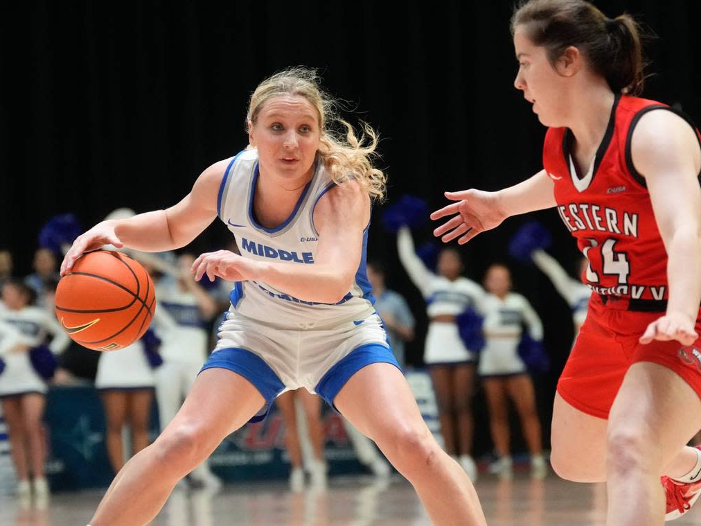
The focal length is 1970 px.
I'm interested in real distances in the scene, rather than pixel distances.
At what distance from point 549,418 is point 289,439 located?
5289 millimetres

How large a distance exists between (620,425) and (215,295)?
40.3 feet

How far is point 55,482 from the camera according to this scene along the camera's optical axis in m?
15.9

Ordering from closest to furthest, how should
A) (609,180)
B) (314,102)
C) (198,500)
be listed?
1. (609,180)
2. (314,102)
3. (198,500)

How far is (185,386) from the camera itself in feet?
51.3

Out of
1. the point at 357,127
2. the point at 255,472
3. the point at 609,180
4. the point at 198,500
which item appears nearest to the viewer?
the point at 609,180

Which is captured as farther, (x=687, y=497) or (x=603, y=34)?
(x=687, y=497)

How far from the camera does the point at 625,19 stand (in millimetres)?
5363

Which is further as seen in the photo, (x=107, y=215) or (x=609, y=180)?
(x=107, y=215)

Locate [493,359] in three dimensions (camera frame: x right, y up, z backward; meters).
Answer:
(1.22, -0.82, -16.82)

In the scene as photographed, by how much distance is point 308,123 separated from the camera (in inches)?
247

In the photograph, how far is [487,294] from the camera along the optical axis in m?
17.2

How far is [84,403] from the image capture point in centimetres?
1598

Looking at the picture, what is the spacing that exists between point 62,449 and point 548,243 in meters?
4.70

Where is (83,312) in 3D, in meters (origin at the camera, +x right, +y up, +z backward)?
(-0.84, -0.16, -6.21)

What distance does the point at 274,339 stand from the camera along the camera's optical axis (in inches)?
253

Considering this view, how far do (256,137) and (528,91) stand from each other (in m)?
1.21

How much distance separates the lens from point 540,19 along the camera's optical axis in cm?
526

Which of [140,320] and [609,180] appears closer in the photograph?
[609,180]

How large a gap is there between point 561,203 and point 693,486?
4.94ft

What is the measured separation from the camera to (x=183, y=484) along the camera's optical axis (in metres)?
16.2

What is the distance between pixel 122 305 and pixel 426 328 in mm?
14953

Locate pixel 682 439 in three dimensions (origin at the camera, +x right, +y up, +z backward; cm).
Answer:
(84, -44, -495)
